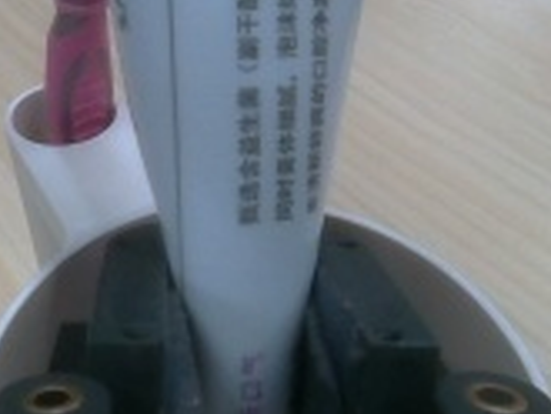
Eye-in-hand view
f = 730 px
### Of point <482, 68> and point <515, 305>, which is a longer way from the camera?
Point <482, 68>.

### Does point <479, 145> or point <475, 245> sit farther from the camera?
Point <479, 145>.

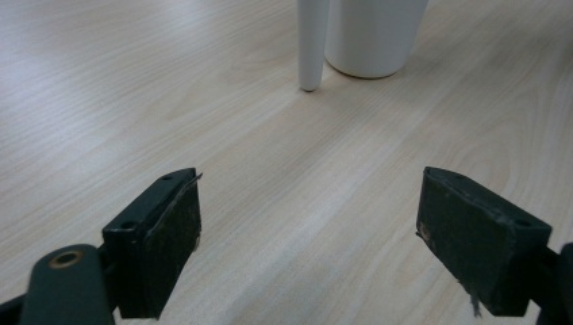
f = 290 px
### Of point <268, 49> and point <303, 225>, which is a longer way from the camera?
Point <268, 49>.

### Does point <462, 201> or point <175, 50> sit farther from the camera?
Point <175, 50>.

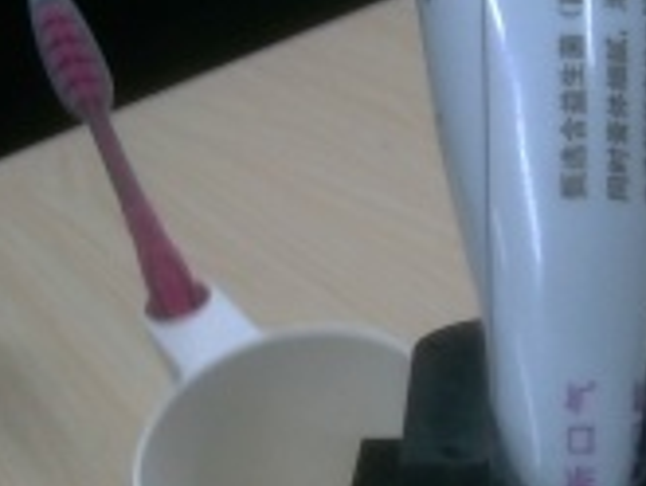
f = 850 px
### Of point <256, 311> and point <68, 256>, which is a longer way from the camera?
Point <68, 256>.

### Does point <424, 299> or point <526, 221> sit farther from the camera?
Point <424, 299>.

